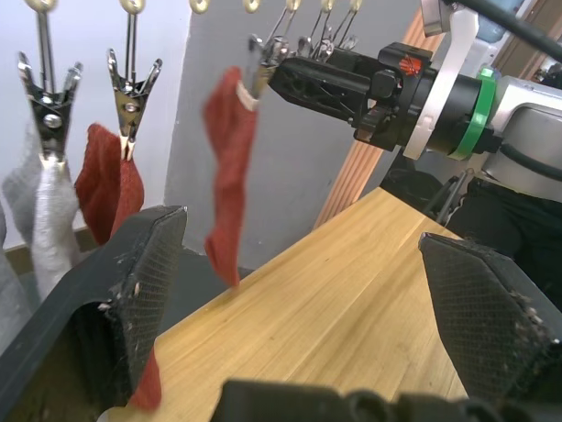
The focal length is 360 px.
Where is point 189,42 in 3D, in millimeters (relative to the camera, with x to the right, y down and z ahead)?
(-244, -447, 958)

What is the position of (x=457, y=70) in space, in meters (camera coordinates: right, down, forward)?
(0.097, -0.077, 0.198)

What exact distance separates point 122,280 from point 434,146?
205 mm

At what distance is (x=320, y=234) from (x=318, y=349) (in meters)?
0.201

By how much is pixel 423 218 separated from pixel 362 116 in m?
0.491

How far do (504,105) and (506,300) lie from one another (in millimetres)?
173

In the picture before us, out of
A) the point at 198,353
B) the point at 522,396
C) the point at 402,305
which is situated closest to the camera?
the point at 522,396

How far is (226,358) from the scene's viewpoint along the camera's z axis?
0.327 meters

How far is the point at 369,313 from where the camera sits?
0.426 m

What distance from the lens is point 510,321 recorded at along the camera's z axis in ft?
0.220

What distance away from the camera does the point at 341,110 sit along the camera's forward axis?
216mm

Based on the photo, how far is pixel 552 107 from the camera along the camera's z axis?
191mm

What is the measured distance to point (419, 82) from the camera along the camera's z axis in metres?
0.206

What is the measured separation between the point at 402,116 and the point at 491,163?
6.2 centimetres

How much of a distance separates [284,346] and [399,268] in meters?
0.233

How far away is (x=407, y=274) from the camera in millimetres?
506

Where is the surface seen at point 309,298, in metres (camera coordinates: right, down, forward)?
(0.033, 0.102, 0.421)

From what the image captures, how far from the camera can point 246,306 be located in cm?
38.5

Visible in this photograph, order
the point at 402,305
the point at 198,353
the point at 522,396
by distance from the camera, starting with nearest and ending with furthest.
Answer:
the point at 522,396, the point at 198,353, the point at 402,305

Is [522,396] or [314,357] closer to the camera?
[522,396]

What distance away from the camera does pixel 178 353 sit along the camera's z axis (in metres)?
0.318

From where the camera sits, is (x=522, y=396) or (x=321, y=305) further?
(x=321, y=305)

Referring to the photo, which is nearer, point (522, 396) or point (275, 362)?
point (522, 396)
